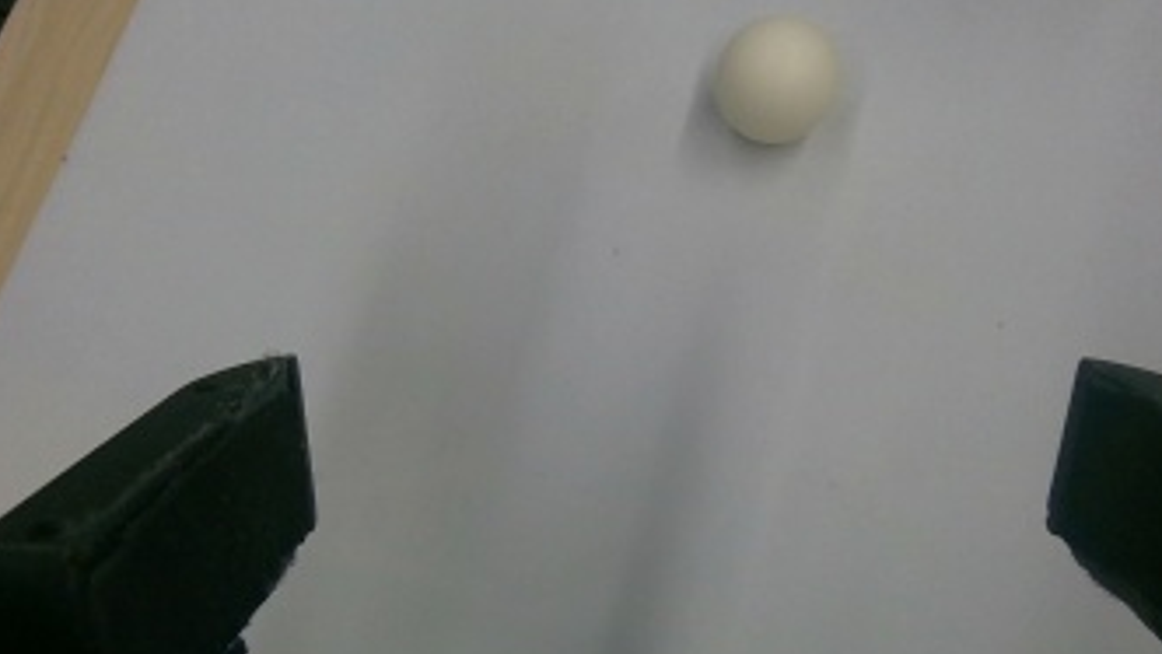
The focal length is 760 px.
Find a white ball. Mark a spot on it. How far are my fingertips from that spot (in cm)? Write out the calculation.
Where the fingertips would meet: pixel (677, 383), depth ≈ 11.4 cm
White ball: pixel (778, 61), depth ≈ 23.7 cm
Ahead = object depth − fingertip depth = 23.7 − 11.4 = 12.3 cm
Right of the fingertips ≈ 4.2 cm
Down from the fingertips ≈ -9.3 cm
Total distance = √(ahead² + right² + down²) = √(12.3² + 4.2² + (-9.3)²) = 16.0 cm
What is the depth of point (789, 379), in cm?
24.9
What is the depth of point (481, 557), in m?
0.252
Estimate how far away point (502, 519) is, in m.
0.255
